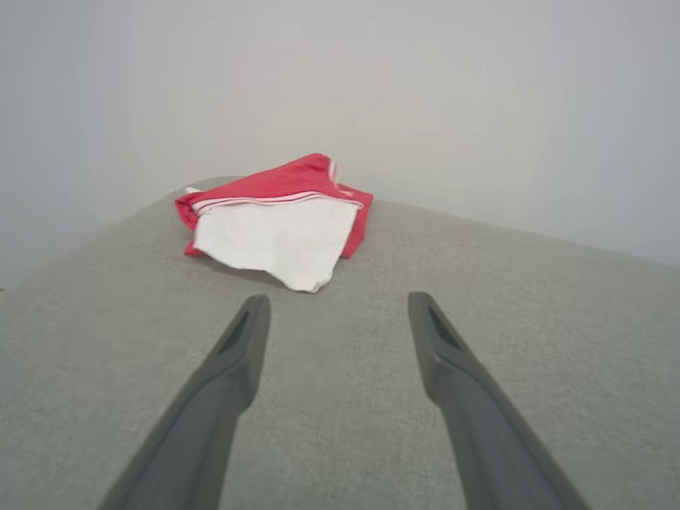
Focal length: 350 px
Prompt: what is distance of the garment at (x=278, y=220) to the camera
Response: The garment at (x=278, y=220) sits about 32 centimetres away.

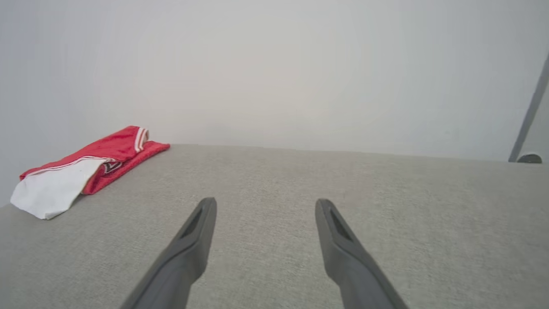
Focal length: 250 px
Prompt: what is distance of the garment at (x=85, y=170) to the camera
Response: The garment at (x=85, y=170) sits about 38 centimetres away.

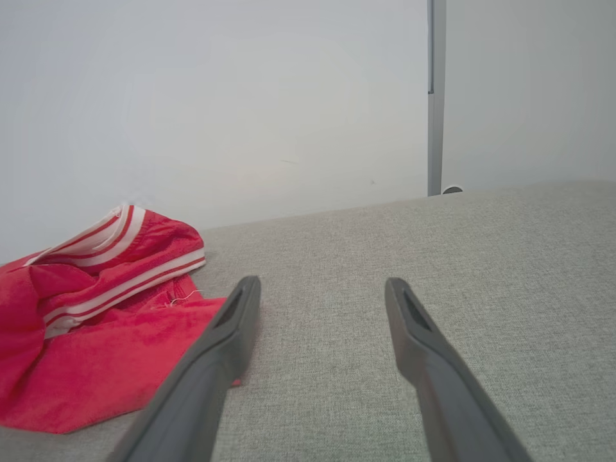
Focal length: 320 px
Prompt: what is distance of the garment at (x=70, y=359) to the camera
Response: The garment at (x=70, y=359) sits about 22 centimetres away.

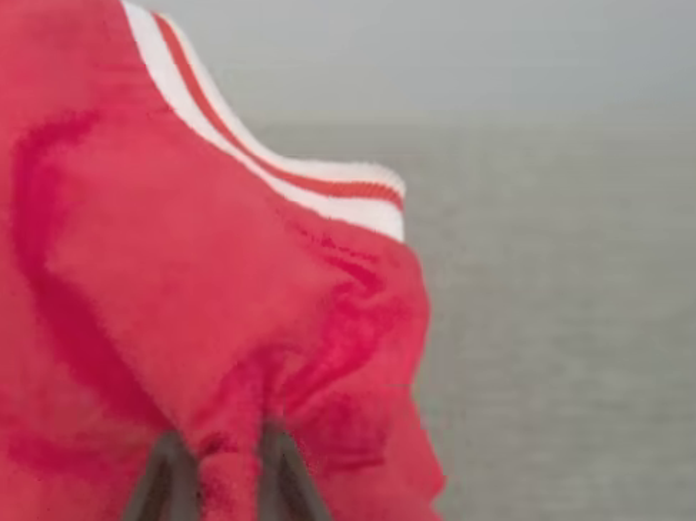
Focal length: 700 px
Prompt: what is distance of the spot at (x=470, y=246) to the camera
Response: The spot at (x=470, y=246) sits about 23 centimetres away.

